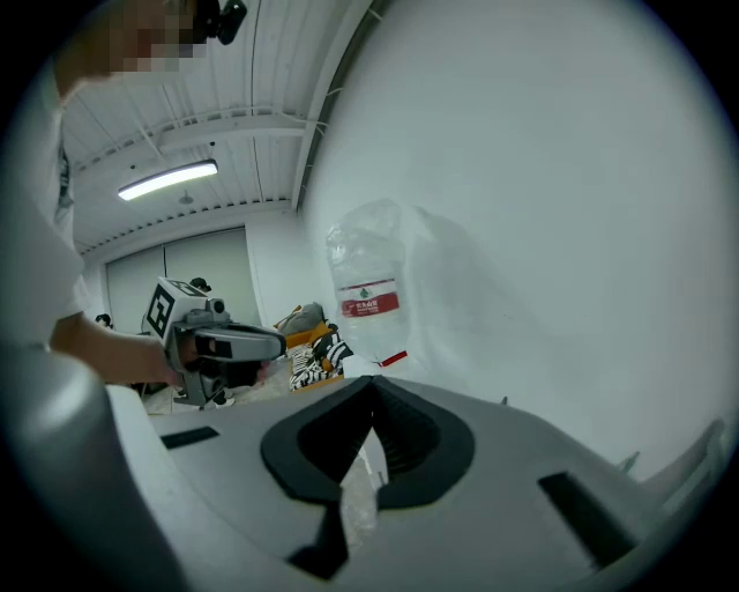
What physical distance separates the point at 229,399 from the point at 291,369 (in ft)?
3.725

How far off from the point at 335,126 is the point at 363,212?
130.5cm

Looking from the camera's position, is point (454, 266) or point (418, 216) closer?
point (454, 266)

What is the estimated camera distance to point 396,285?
58.5 cm

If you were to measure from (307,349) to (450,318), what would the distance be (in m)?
1.986

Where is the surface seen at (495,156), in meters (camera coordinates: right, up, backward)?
(0.329, 0.354, -0.349)

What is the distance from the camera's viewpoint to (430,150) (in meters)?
0.528

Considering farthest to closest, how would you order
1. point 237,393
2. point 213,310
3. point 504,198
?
point 237,393 > point 504,198 > point 213,310

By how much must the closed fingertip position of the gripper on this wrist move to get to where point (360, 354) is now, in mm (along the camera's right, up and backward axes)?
(-40, -188, -505)

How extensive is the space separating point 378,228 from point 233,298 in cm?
320.2

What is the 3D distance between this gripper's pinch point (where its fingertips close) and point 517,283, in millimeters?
486

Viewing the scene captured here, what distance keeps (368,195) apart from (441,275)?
2.141ft

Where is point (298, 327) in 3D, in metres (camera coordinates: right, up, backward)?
(-1.103, -0.585, -2.425)

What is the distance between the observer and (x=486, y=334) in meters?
0.495

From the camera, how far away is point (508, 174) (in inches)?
13.33

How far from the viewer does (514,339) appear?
41.4cm

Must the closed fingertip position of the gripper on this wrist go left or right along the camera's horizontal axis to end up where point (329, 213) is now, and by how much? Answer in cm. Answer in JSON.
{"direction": "left", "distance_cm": 42.3}

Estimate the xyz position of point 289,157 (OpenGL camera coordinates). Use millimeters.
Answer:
(-1090, 1677, -1832)

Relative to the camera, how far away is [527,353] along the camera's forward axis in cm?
38.1

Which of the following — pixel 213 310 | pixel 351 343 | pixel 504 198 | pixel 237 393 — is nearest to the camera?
pixel 213 310

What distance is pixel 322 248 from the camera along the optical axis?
205.7 cm

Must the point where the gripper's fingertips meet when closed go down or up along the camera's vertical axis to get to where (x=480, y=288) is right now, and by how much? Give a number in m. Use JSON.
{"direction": "up", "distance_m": 0.051}

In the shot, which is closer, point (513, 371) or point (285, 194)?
point (513, 371)

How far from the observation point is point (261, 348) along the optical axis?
161 mm

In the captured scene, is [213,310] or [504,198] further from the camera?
[504,198]

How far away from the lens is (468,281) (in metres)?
0.530

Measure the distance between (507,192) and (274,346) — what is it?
1.911ft
